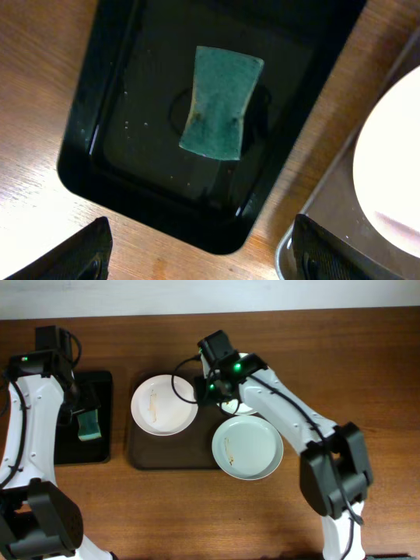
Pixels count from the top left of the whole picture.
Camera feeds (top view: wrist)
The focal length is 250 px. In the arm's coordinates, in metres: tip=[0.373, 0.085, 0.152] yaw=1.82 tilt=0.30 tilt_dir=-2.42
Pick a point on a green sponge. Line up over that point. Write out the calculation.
Green sponge: pixel (220, 103)
Spot straight below the gripper: (223, 152)
Offset right in the image ≈ -0.005 m
Offset up in the image ≈ 0.042 m
Image right, in the arm's axes = (cos(yaw), sin(yaw)) = (cos(1.82), sin(1.82)) = (-0.247, 0.969)
Image up, in the arm's axes = (-sin(yaw), cos(yaw)) = (-0.969, -0.247)
Move = offset right × image right + offset up × image up = -0.005 × (-0.247, 0.969) + 0.042 × (-0.969, -0.247) = (-0.039, -0.015) m
New position = tip + move = (0.373, 0.085) + (-0.039, -0.015) = (0.334, 0.070) m
Distance to move = √((-0.039)² + (-0.015)²) = 0.042 m
Lined up to begin with (within 0.02 m)? 0.042 ≥ 0.02, so no
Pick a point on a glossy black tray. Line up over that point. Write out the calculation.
Glossy black tray: pixel (82, 140)
Spot straight below the gripper: (223, 152)
Offset right in the image ≈ -0.143 m
Offset up in the image ≈ 0.002 m
Image right, in the arm's axes = (cos(yaw), sin(yaw)) = (cos(1.82), sin(1.82)) = (-0.247, 0.969)
Image up, in the arm's axes = (-sin(yaw), cos(yaw)) = (-0.969, -0.247)
Move = offset right × image right + offset up × image up = -0.143 × (-0.247, 0.969) + 0.002 × (-0.969, -0.247) = (0.033, -0.139) m
New position = tip + move = (0.373, 0.085) + (0.033, -0.139) = (0.406, -0.054) m
Distance to move = √(0.033² + (-0.139)²) = 0.143 m
Lined up to begin with (within 0.02 m)? 0.143 ≥ 0.02, so no
